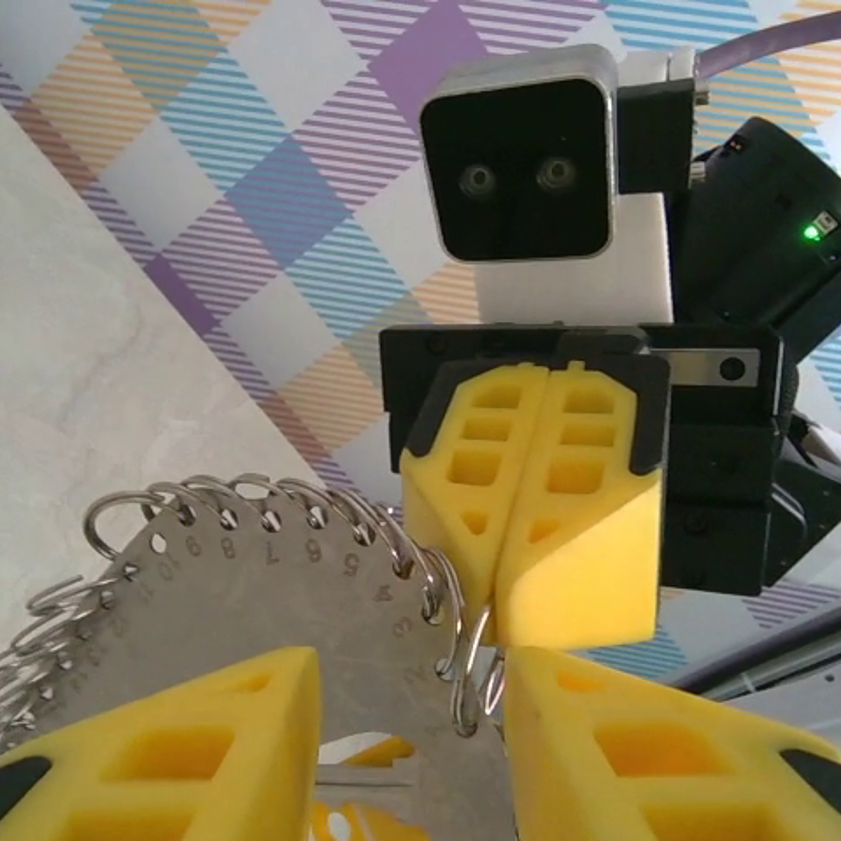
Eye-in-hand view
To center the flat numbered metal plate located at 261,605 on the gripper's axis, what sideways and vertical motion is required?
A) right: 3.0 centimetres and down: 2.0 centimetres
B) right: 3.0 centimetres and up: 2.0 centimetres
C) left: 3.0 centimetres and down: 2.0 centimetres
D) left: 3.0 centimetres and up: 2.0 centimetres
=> C)
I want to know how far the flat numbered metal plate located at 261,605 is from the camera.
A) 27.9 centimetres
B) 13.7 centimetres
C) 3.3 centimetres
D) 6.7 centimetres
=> B)
